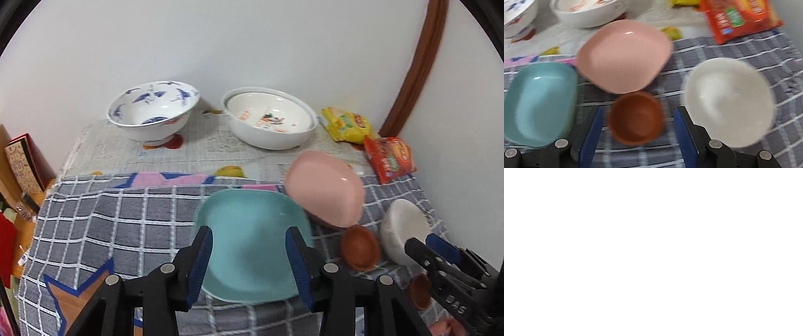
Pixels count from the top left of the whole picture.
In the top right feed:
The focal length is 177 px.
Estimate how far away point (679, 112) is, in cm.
10.2
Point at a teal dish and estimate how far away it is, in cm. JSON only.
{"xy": [539, 104], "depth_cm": 25.3}
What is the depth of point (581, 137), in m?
0.078
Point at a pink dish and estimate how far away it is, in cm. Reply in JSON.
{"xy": [625, 55], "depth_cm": 30.9}
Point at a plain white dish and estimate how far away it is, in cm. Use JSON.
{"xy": [728, 102], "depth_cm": 21.8}
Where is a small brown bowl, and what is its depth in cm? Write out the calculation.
Position in the image: (636, 118)
Opposite edges: (608, 125), (663, 112)
Apparent size = √((663 − 608)² + (125 − 112)²) = 57 px
Actual size ≈ 7.1 cm
Distance from the camera = focal length × actual size ÷ apparent size = 177 × 7.1 ÷ 57 = 22.0 cm
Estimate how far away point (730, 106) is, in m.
0.215
